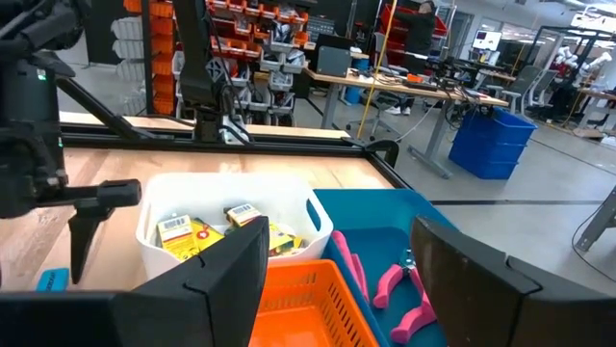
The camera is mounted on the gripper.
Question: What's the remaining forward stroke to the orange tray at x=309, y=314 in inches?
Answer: 6.3

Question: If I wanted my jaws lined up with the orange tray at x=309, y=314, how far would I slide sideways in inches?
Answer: left by 0.4

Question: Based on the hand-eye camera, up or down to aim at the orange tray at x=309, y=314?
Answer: down

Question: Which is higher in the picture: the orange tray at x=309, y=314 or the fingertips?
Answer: the fingertips

